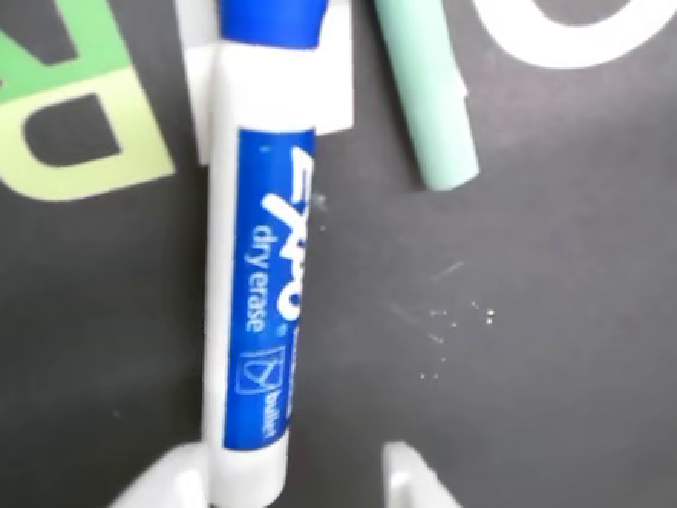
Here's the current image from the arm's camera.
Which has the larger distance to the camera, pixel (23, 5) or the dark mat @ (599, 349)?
dark mat @ (599, 349)
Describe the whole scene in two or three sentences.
A white and blue Expo dry erase marker lies on a dark surface, near a pale green stick-like object. Parts of green, yellow-green and white shapes, some like letters, show along the upper edges. Two blurry, pale gripper fingertips are visible at the bottom.
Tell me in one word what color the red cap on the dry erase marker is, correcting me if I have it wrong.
Blue
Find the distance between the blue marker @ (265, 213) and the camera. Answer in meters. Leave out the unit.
0.084
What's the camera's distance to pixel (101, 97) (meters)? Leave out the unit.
0.093
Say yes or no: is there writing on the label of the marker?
Yes, there is writing on it.
